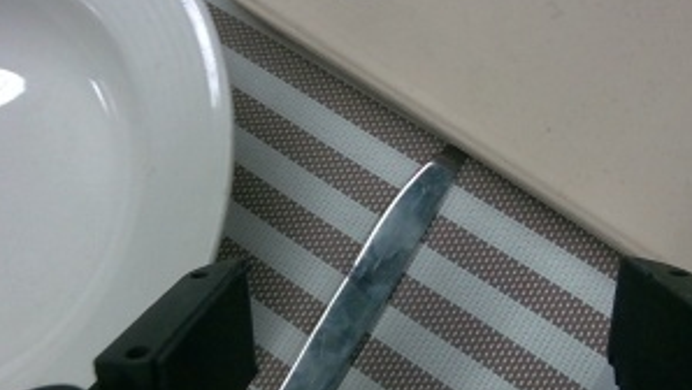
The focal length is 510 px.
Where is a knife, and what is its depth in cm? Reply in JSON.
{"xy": [358, 321], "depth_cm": 16.0}
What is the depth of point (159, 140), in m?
0.151
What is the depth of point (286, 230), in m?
0.171
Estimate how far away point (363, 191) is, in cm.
17.0
